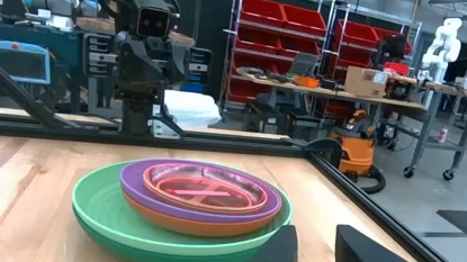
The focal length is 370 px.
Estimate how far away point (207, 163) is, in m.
0.53
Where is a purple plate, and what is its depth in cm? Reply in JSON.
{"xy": [133, 172], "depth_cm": 44.5}
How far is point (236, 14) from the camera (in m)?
3.53
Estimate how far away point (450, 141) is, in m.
4.38
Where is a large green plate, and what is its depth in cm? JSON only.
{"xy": [102, 209], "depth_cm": 41.3}
